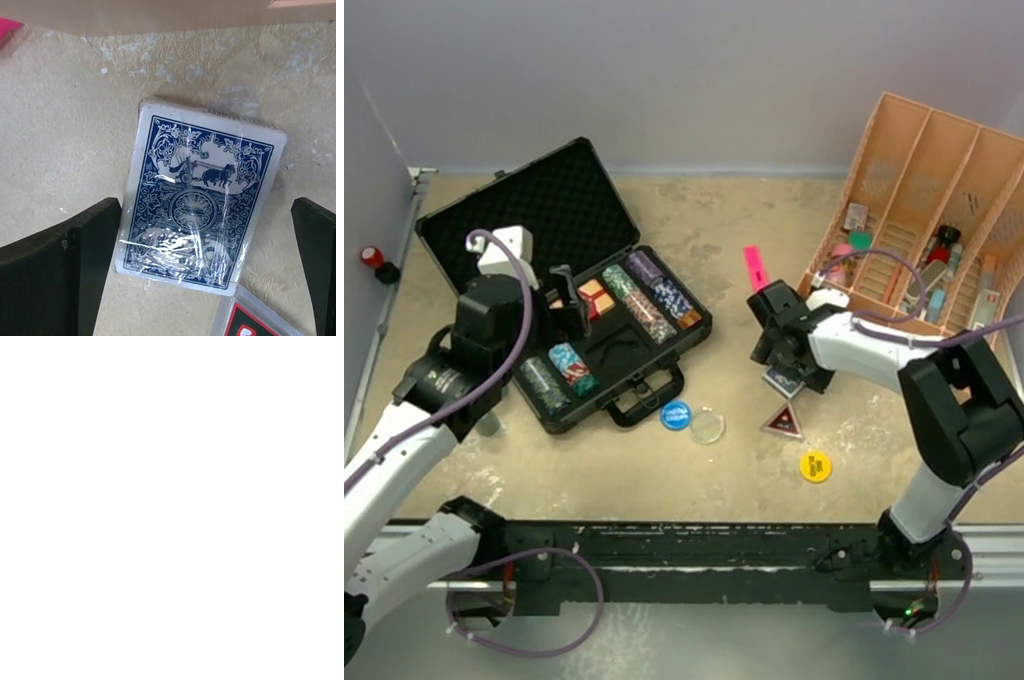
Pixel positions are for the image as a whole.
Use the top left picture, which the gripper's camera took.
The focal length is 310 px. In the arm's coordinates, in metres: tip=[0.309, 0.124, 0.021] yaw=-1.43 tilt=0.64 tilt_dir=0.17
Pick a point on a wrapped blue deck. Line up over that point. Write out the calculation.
Wrapped blue deck: at (201, 203)
Spot straight below the gripper: (206, 203)
Offset right in the image ≈ -0.003 m
Offset up in the image ≈ 0.003 m
Image right, in the arm's axes = (cos(yaw), sin(yaw)) = (cos(-1.43), sin(-1.43)) = (0.140, -0.990)
Image up, in the arm's axes = (-sin(yaw), cos(yaw)) = (0.990, 0.140)
Move = offset right × image right + offset up × image up = -0.003 × (0.140, -0.990) + 0.003 × (0.990, 0.140) = (0.003, 0.003) m
Target = tip + move = (0.309, 0.124) + (0.003, 0.003) = (0.312, 0.127) m
Distance to move = √(0.003² + 0.003²) = 0.004 m
Already lined up (within 0.02 m)? 0.004 < 0.02, so yes
